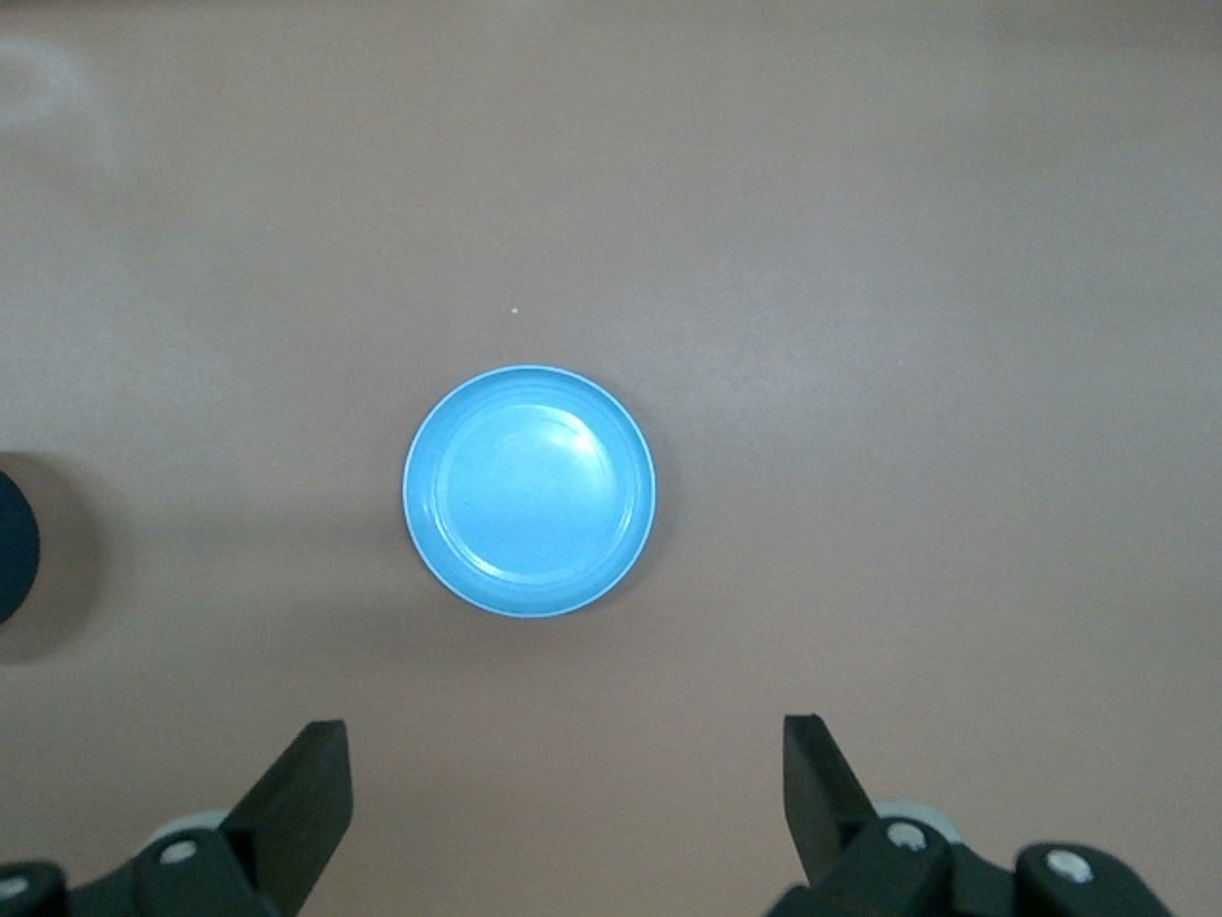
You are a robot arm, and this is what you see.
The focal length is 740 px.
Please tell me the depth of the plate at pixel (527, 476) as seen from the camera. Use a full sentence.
The z-distance from the camera to the plate at pixel (527, 476) is 58.9 centimetres.

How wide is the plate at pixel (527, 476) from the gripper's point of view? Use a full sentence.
The plate at pixel (527, 476) measures 19.6 centimetres across.

